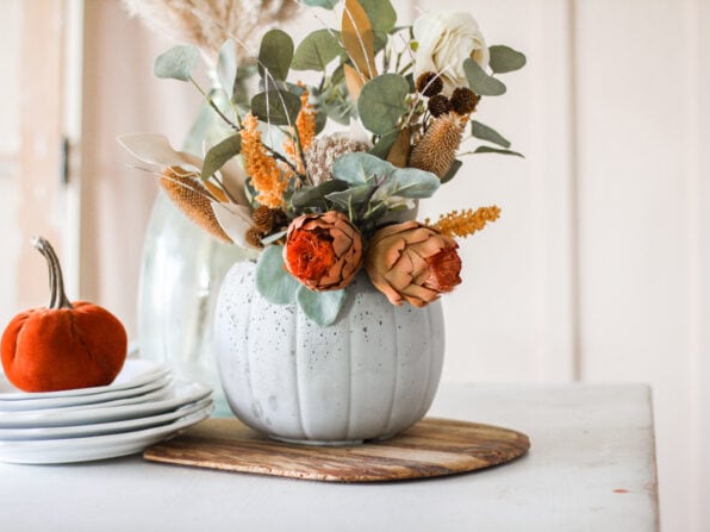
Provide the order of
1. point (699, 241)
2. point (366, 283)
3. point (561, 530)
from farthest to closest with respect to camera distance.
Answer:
point (699, 241) > point (366, 283) > point (561, 530)

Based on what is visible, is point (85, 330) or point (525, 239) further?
point (525, 239)

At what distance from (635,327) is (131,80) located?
3.54ft

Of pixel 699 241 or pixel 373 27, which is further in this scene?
pixel 699 241

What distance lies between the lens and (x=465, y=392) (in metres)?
1.11

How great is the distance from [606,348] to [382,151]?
1.14m

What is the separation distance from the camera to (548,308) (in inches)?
68.2

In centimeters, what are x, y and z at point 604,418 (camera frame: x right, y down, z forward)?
(23, 14, 89)

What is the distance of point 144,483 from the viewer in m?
0.66

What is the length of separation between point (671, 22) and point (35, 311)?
4.30ft

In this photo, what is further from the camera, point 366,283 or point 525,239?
point 525,239

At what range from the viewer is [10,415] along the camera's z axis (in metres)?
0.70

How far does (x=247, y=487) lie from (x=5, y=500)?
0.16 metres

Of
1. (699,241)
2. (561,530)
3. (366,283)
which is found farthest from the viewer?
(699,241)

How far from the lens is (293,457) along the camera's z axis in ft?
2.28

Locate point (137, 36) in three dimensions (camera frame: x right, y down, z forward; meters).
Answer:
(-0.43, -0.46, 1.89)

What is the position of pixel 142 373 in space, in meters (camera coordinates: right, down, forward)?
(-0.18, 0.09, 0.80)

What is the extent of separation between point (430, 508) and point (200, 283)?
1.28 feet

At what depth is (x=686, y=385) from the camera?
1.69 m

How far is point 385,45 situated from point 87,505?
1.33 feet

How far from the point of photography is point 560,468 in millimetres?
691

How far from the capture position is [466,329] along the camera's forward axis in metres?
1.76

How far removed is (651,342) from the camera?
1.70m
